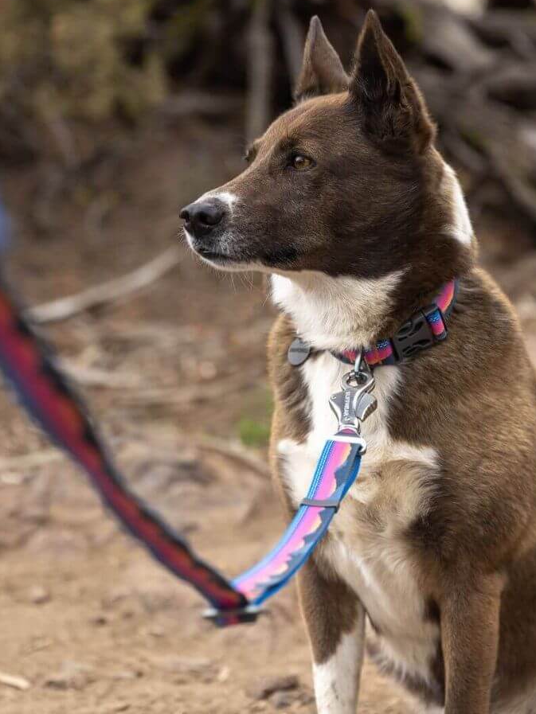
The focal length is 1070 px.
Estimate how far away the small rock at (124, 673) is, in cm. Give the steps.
Edges: (108, 674), (143, 671)
Physical size ≈ 11.8 cm
Size in the image = √((143 - 108)² + (674 - 671)²) = 35 px
Depth = focal length × physical size / size in the image = 1070 × 11.8 / 35 = 360.7 cm
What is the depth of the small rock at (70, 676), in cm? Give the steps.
Edges: (43, 680), (92, 680)
Physical size ≈ 16.3 cm
Size in the image = 92 - 43 = 49 px
Depth = focal length × physical size / size in the image = 1070 × 16.3 / 49 = 355.9 cm
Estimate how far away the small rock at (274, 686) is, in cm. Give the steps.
Edges: (253, 696), (300, 682)
Physical size ≈ 15.9 cm
Size in the image = √((300 - 253)² + (696 - 682)²) = 49 px
Depth = focal length × physical size / size in the image = 1070 × 15.9 / 49 = 347.2 cm
